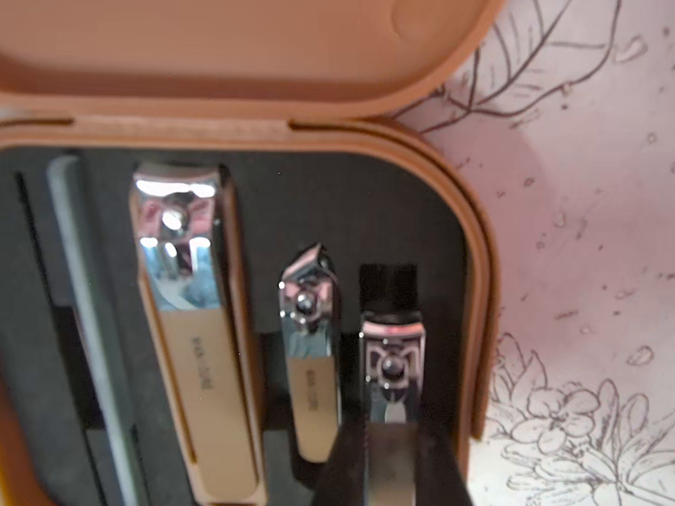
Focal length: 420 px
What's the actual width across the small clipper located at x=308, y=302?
1.1cm.
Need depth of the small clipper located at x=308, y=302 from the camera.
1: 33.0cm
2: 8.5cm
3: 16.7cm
2
